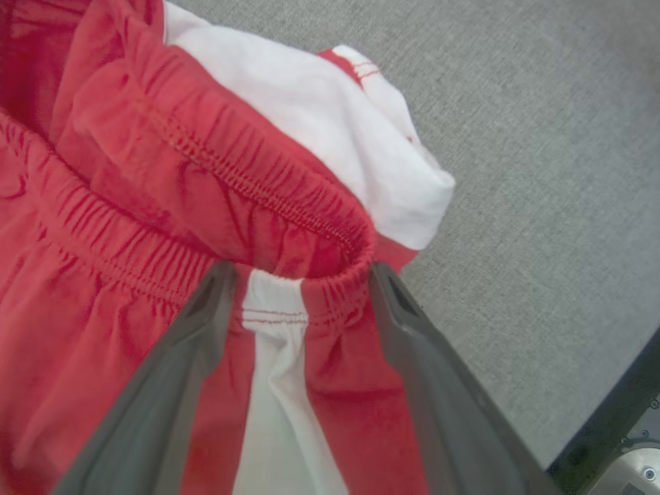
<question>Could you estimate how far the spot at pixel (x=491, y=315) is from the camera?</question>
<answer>13.6 centimeters</answer>
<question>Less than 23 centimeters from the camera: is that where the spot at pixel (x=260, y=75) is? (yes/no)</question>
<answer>yes</answer>
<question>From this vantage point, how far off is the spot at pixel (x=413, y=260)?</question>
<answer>13.3 centimeters</answer>
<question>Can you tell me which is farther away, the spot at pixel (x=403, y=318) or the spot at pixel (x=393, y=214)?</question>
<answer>the spot at pixel (x=393, y=214)</answer>
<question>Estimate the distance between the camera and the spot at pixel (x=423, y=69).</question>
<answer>14.2 centimeters</answer>
